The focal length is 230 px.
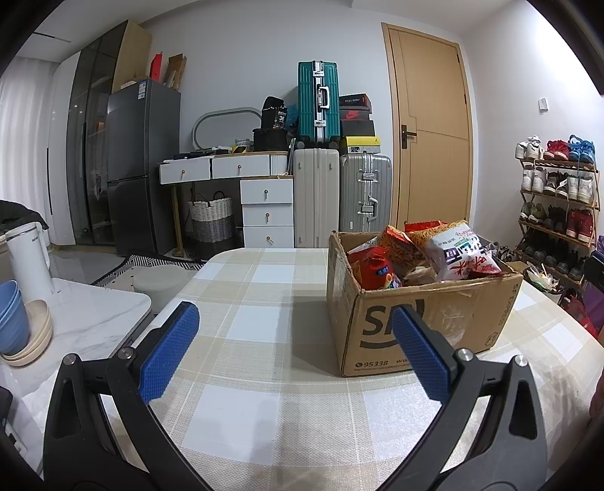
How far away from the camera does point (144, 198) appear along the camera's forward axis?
159.3cm

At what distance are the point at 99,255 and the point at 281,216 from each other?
203.6 cm

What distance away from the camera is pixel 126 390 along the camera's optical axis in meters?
0.04

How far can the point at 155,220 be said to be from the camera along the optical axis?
1709mm

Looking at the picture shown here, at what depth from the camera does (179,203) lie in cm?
178.8

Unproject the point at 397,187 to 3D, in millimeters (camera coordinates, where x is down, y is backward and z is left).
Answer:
(-511, -2104, -994)

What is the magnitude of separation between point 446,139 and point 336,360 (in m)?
2.63

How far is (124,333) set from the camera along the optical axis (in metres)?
0.37

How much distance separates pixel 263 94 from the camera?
1.80m

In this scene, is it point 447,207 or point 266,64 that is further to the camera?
point 447,207

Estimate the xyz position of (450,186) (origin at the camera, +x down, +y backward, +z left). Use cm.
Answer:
(-58.1, -209.6, -169.3)

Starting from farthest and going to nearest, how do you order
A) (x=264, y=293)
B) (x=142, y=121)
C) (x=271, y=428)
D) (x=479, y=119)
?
(x=479, y=119), (x=142, y=121), (x=264, y=293), (x=271, y=428)

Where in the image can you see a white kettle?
(28,260)

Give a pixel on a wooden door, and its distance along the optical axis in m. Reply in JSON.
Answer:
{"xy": [430, 124], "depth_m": 1.929}

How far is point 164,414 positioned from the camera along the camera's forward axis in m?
0.16

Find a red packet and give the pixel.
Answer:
(372, 270)

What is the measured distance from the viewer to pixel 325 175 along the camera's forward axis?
5.201 ft

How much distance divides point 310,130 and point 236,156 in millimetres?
566

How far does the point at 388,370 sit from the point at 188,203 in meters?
1.81

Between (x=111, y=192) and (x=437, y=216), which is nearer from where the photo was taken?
(x=111, y=192)
